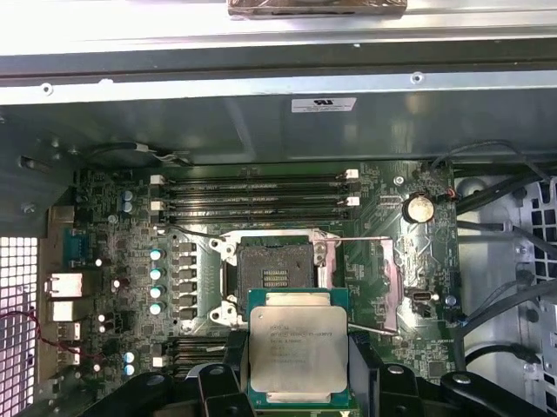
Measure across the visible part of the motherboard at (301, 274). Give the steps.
Physical size: about 28.3 cm
Edges: (83, 284), (458, 268)
Apparent size = sqrt((458 - 83)^2 + (284 - 268)^2) = 375 px
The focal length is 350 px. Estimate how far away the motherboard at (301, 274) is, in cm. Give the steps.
Depth = focal length * physical size / apparent size = 350 * 28.3 / 375 = 26.4 cm
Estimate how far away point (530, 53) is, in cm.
12.4
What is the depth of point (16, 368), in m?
0.214
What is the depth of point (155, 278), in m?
0.262
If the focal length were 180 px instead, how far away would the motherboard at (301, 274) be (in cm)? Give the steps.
Depth = focal length * physical size / apparent size = 180 * 28.3 / 375 = 13.6 cm
